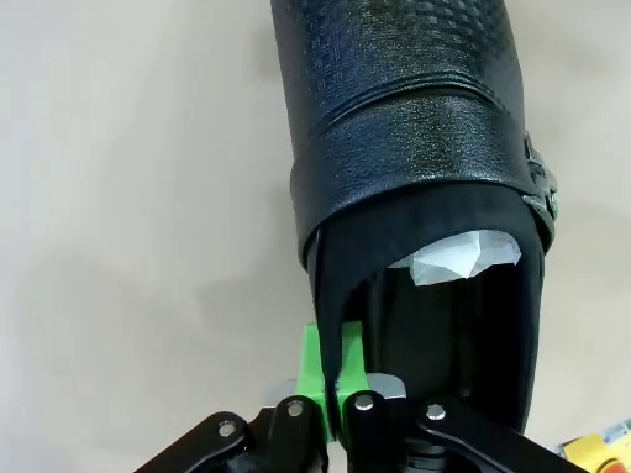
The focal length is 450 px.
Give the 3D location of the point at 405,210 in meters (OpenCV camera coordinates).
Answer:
(0.021, -0.006, 0.102)

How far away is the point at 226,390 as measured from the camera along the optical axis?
8.88 inches

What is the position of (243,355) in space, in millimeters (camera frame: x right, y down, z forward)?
(-36, 60, 218)

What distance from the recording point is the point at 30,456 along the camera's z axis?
9.77 inches

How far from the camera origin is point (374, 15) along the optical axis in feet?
0.365

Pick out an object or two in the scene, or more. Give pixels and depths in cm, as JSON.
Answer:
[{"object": "black shoe", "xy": [401, 108], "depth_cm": 10.5}]

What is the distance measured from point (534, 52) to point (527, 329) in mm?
126

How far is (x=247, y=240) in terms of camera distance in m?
0.199

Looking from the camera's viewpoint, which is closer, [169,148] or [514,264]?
[514,264]

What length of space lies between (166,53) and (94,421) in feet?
0.696

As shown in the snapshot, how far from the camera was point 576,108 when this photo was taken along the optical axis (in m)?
0.181

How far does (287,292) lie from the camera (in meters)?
0.208

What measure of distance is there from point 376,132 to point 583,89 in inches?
5.51

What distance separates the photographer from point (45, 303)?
209 millimetres

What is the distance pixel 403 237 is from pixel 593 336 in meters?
0.194

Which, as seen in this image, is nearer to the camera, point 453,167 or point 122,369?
point 453,167

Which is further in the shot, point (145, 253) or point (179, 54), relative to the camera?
point (145, 253)

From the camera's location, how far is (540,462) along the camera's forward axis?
0.251 feet
